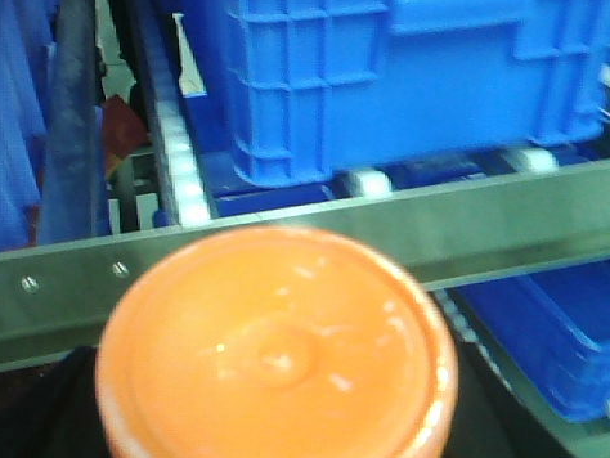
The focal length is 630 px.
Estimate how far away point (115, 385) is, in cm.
8.4
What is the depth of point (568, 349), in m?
0.838
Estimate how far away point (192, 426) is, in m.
0.079
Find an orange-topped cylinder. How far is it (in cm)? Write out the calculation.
Location: (274, 354)
Edges: (95, 384), (457, 384)
Size in pixels = 457 - 95 = 362 px
Real size ≈ 4.8 cm
Depth = focal length * real size / size in pixels = 630 * 4.8 / 362 = 8.4 cm
